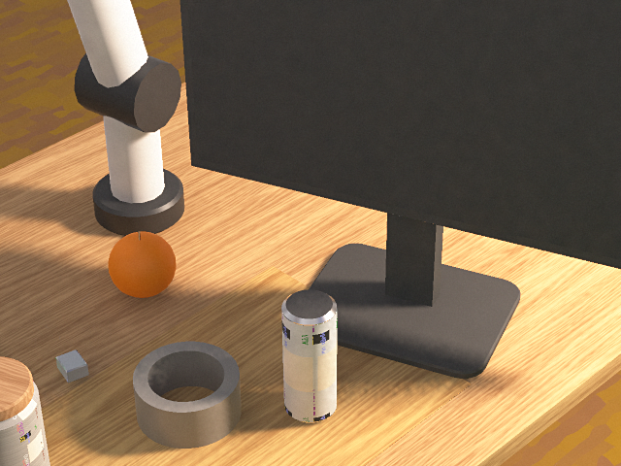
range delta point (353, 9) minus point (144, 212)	-0.3 m.
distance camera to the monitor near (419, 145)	1.5 m.
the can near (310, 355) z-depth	1.4 m.
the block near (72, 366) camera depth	1.5 m.
